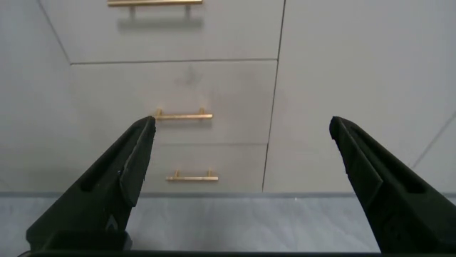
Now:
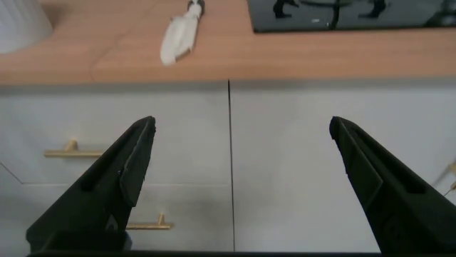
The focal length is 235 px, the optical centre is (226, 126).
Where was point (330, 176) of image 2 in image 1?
[371, 71]
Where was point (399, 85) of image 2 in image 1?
out of view
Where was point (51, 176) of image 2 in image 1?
[95, 63]
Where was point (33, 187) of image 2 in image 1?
[74, 82]
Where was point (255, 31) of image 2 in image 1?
out of view
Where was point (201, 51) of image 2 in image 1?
out of view
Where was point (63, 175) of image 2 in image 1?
[107, 61]
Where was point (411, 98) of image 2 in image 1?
out of view
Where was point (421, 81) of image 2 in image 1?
out of view
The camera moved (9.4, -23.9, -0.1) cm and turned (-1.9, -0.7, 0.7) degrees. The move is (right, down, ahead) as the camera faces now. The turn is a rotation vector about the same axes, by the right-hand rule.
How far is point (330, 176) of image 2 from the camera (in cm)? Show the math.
In image 1: (371, 71)
Lens distortion: small
Without the rotation = (371, 71) rotated by (1.9, 0.7, -0.7) degrees = (376, 60)
Disparity in y = 60 - 176 = -116 px
Pixels from centre = 60 - 126 = -66 px
Depth = (focal length * move down - pixels from centre * move ahead) / disparity = (235 * (-23.9) - (-66) * (-0.1)) / (-116) = (-5616.5 - 6.6) / (-116) = -5623.1 / (-116) = 48.5 cm
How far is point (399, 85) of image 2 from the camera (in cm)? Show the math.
In image 1: out of view, so can't triangulate
Estimated depth ≈ 32.2 cm
